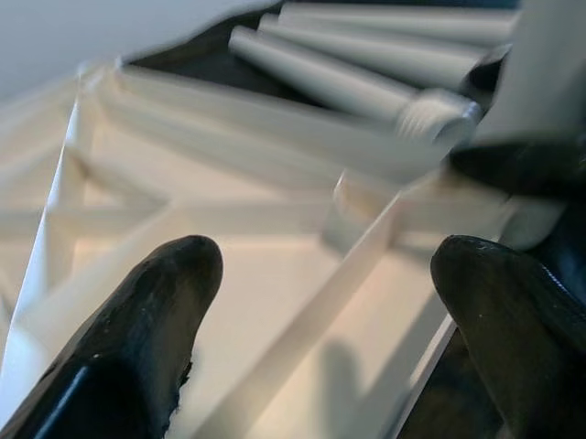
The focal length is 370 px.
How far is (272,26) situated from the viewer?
1.672 feet

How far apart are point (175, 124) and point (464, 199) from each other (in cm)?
25.7

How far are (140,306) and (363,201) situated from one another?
16.2cm

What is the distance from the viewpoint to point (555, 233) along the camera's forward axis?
192mm

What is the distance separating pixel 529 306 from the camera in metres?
0.067

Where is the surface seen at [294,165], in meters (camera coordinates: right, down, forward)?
(-0.003, -0.037, 0.259)

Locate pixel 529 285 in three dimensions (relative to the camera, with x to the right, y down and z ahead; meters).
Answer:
(0.043, 0.012, 0.068)

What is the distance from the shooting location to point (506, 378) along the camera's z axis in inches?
2.89

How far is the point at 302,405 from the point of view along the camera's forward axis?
5.63 inches

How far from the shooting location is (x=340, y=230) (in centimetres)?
20.5

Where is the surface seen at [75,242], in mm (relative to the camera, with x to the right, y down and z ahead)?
(-139, 15, 229)

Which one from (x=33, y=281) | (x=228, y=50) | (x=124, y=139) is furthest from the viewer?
(x=228, y=50)

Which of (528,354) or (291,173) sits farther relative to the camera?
(291,173)

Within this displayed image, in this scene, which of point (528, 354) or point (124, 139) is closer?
point (528, 354)

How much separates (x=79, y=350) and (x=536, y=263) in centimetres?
8.4

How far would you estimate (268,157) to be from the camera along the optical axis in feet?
0.896

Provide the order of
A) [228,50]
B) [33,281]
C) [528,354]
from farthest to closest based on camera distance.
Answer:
[228,50] > [33,281] > [528,354]

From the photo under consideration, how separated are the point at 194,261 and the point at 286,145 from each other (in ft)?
0.657

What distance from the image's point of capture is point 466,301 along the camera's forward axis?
88 mm

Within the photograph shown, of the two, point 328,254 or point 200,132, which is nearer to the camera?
point 328,254

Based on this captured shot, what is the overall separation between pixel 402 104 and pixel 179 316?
0.253m

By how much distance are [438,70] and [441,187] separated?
177mm

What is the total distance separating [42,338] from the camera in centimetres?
16.9
